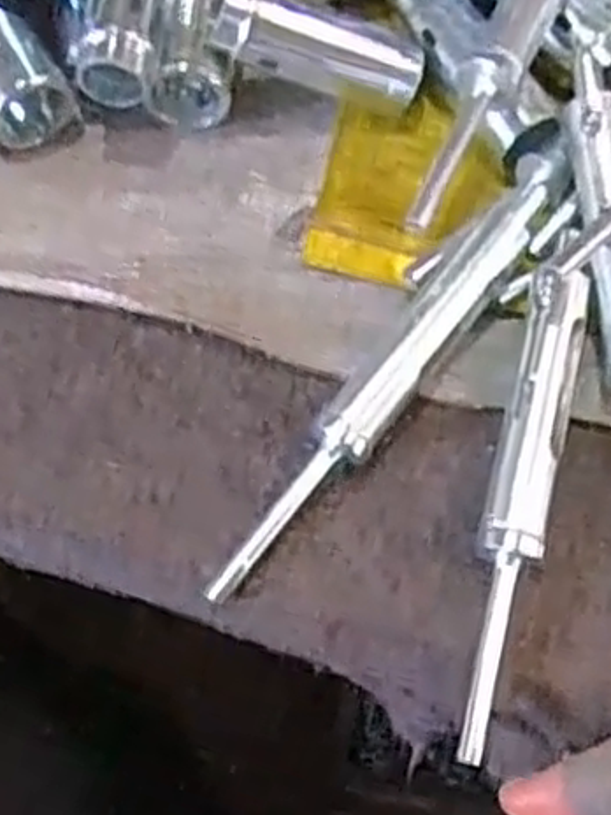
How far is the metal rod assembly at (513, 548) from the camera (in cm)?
32.0
